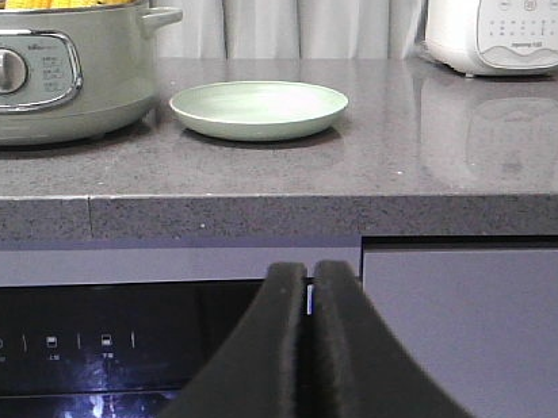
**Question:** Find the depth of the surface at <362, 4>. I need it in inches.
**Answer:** The surface at <362, 4> is at a depth of 43.1 in.

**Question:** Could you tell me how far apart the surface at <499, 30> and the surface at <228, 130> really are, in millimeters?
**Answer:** In the real scene, the surface at <499, 30> and the surface at <228, 130> are separated by 472 mm, point to point.

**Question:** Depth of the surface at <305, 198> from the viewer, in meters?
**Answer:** The distance from the camera to the surface at <305, 198> is 0.554 m.

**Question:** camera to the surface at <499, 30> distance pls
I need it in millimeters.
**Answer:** Relative to the camera, the surface at <499, 30> sits at a depth of 913 mm.

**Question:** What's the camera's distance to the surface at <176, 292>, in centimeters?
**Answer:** In camera coordinates, the surface at <176, 292> has a depth of 60.2 cm.

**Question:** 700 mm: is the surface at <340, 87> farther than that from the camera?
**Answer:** yes

